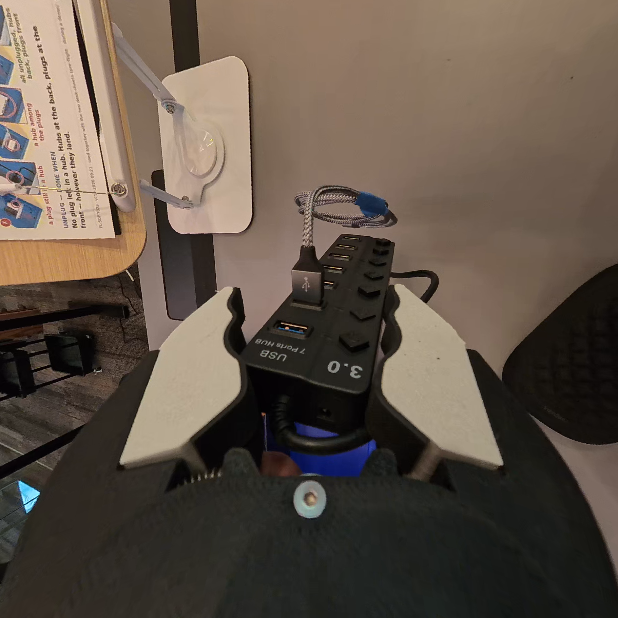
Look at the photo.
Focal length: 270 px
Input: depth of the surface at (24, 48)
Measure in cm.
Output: 22.5cm.
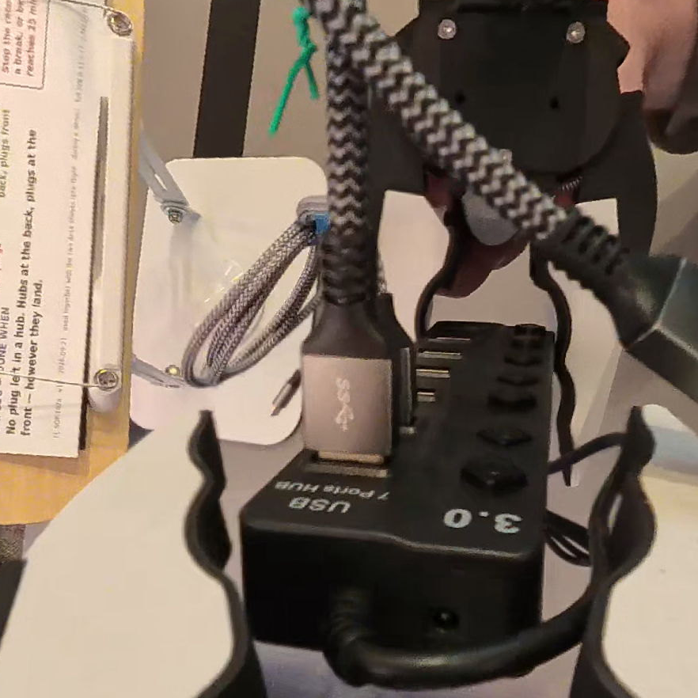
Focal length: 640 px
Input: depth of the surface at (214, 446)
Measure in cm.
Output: 11.9cm.
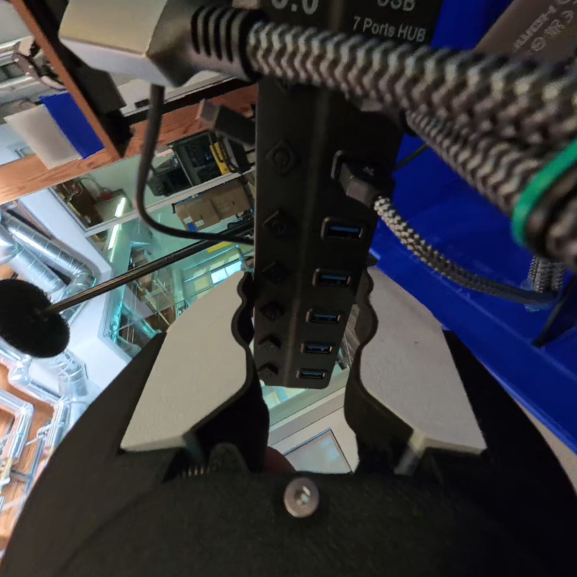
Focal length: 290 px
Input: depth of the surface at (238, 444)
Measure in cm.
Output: 7.4cm.
